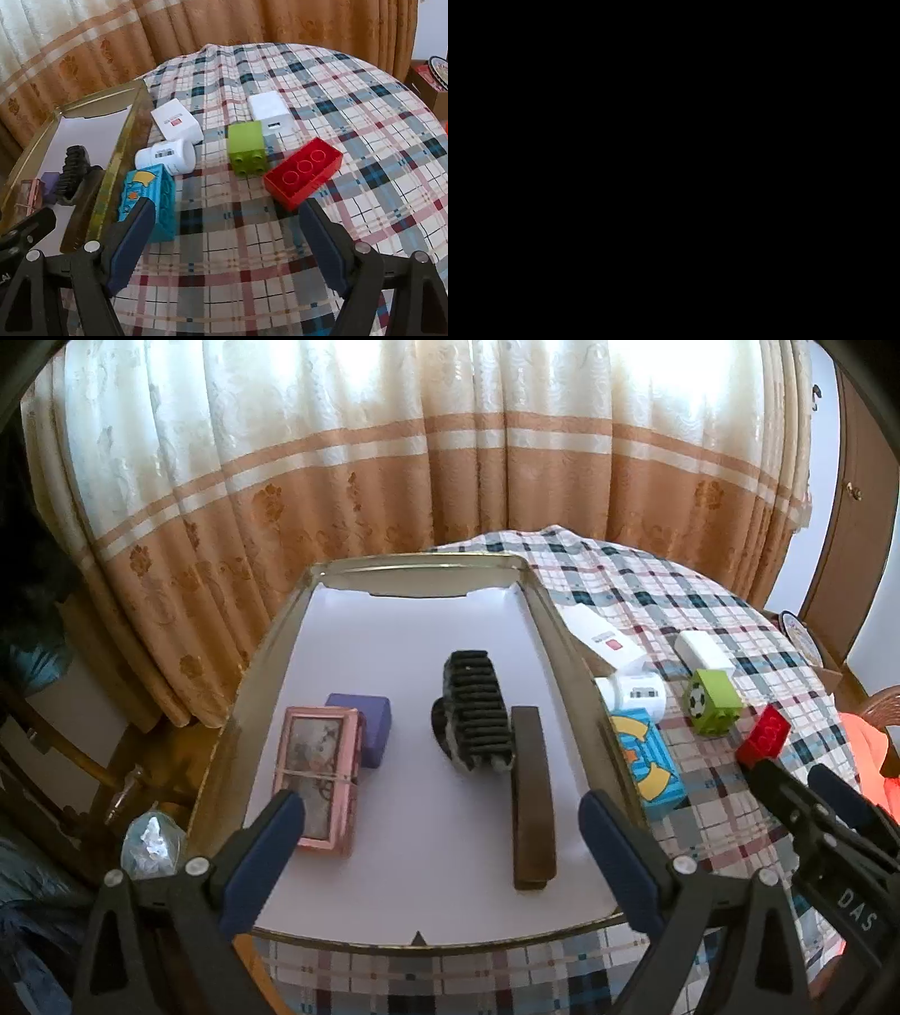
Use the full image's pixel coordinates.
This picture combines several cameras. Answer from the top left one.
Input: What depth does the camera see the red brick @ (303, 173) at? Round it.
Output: Its depth is about 17 cm.
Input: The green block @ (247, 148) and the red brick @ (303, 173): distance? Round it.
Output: Somewhere around 5 cm.
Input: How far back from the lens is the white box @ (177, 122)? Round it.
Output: I'd estimate 25 cm.
